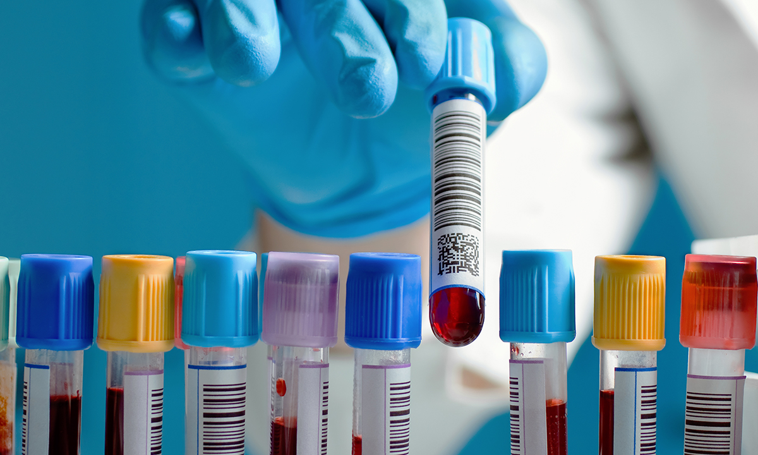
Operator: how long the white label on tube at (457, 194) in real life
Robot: 0.043 m
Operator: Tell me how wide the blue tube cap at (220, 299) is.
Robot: 0.017 m
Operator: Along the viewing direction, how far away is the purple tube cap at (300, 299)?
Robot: 0.181 m
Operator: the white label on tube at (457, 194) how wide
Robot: 0.012 m
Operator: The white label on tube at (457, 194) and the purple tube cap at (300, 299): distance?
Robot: 0.044 m
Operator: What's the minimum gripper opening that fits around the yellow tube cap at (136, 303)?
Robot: 0.017 m
